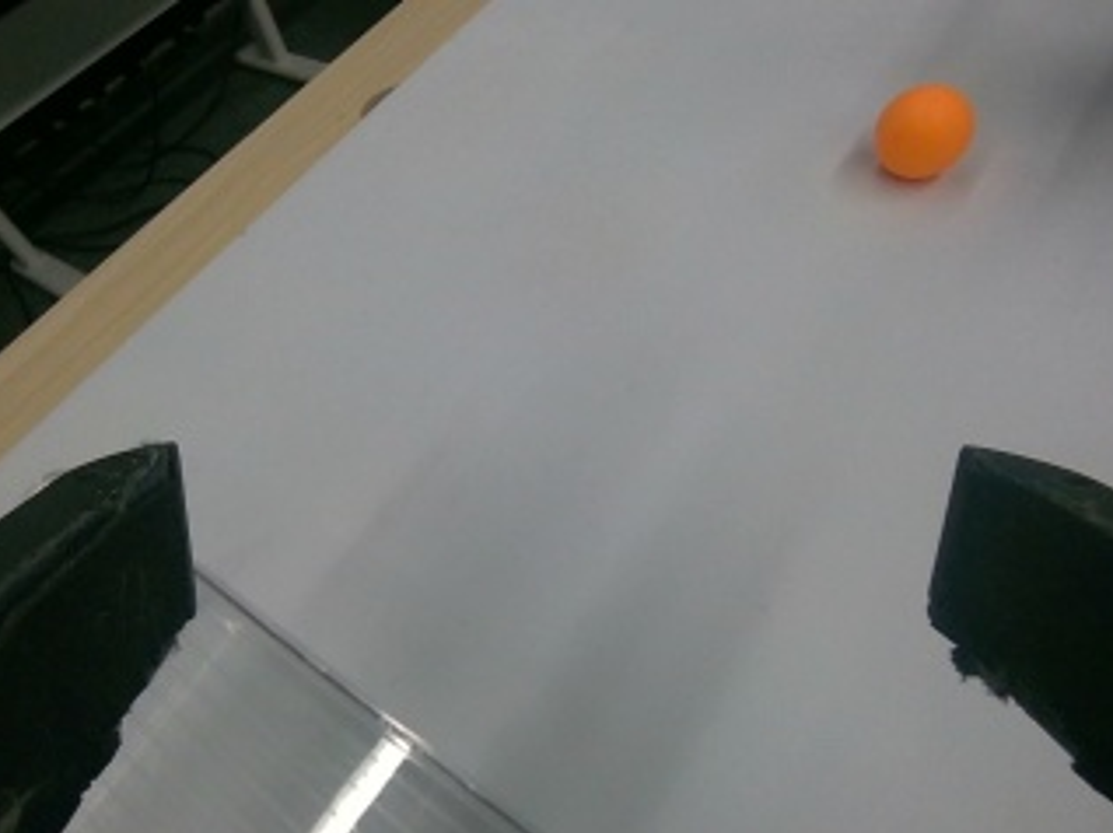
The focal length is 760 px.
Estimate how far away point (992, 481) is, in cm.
7.4
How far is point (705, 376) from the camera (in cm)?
32.2
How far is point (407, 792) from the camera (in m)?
0.251
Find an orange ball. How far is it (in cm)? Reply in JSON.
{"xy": [922, 134], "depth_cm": 33.2}
